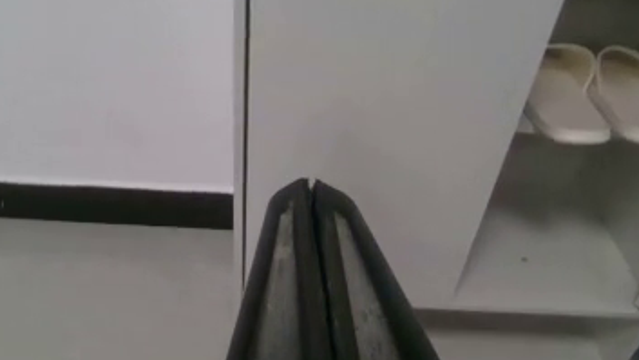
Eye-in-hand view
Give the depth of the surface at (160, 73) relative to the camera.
720 millimeters.

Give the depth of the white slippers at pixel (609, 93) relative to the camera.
616 millimeters.

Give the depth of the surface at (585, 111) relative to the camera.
586 millimeters.

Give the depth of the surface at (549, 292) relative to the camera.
685 millimeters.

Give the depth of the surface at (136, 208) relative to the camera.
828 millimeters.

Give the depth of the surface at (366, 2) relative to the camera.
432 millimeters.

